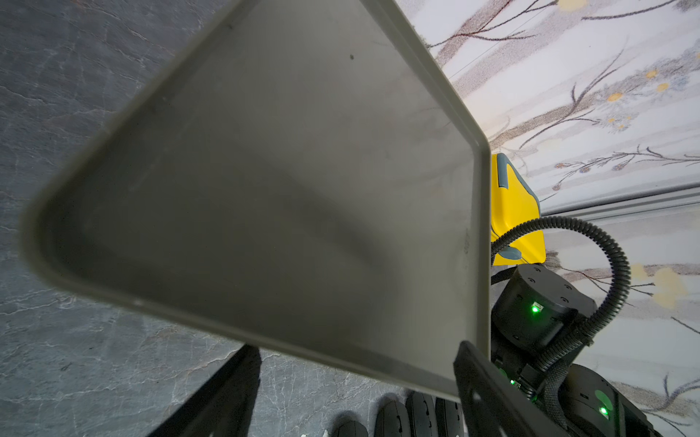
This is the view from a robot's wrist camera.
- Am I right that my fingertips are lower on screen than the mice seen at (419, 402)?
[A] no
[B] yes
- A
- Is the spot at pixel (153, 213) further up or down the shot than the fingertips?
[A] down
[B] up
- B
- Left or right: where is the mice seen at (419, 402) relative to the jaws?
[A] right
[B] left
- A
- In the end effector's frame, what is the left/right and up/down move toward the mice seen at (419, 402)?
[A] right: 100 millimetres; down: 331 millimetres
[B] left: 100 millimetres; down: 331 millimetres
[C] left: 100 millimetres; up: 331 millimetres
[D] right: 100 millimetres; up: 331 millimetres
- A
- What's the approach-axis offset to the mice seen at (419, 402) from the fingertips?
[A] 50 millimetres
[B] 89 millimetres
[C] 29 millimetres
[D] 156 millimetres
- D
